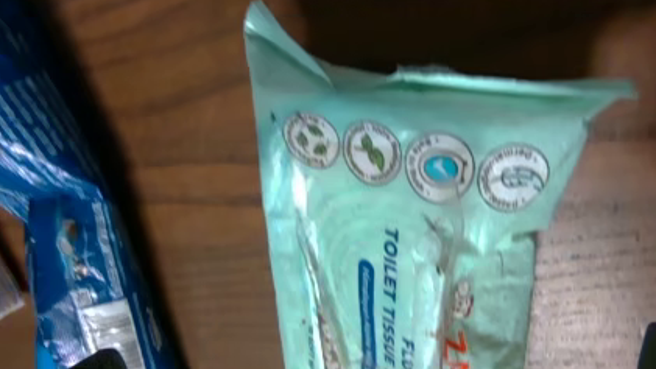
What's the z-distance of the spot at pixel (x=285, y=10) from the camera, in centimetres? ~13.7 centimetres
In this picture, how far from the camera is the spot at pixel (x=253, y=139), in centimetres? ~15.7 centimetres
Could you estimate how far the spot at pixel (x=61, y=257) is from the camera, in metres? ~0.176 metres
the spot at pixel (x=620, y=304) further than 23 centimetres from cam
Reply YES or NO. NO
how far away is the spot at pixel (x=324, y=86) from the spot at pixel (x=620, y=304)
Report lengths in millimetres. ~98 millimetres
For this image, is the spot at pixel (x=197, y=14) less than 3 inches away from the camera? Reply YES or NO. NO
